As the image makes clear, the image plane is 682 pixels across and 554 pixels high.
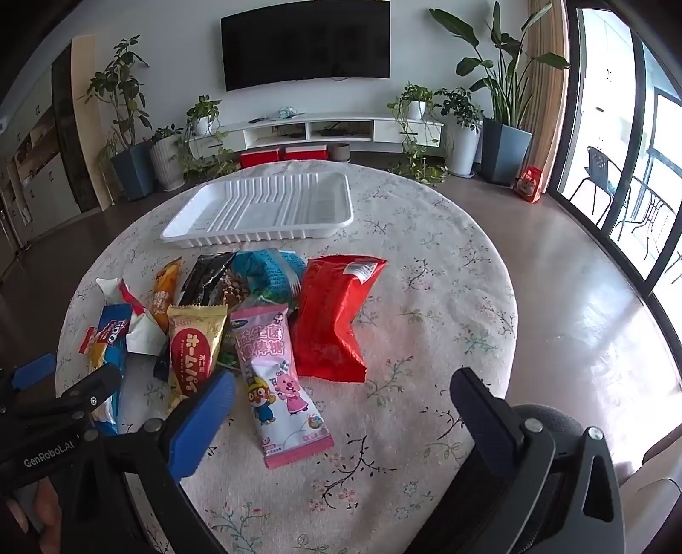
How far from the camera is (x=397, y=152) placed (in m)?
1.936

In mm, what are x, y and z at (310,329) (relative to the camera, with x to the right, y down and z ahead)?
(-21, 22, 174)

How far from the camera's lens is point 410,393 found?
0.544 ft

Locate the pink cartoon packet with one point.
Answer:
[277, 379]

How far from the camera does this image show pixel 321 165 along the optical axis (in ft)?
1.664

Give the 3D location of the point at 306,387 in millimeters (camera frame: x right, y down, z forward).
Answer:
(-25, 64, 175)

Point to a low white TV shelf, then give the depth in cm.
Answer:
(333, 128), 170.3 cm

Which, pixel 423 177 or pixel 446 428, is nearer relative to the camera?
pixel 446 428

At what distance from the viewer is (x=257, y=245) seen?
29.8cm

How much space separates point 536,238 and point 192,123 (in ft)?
8.079

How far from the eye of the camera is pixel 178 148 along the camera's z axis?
4.830 ft

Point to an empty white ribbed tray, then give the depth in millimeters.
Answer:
(264, 209), 364 millimeters

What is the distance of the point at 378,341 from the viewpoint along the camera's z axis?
0.668 ft

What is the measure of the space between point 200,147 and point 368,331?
2.034 metres

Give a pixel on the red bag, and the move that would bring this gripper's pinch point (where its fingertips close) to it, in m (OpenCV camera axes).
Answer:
[333,315], offset (-0.007, -0.023, 0.042)

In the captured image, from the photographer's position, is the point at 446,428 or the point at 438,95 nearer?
the point at 446,428

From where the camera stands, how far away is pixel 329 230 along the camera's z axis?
0.959 feet

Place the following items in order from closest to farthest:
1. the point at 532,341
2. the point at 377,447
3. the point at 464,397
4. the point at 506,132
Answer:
the point at 464,397 < the point at 377,447 < the point at 532,341 < the point at 506,132

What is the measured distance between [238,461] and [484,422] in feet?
0.473

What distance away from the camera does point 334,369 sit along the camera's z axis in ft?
0.552

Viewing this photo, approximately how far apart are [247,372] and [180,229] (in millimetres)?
274
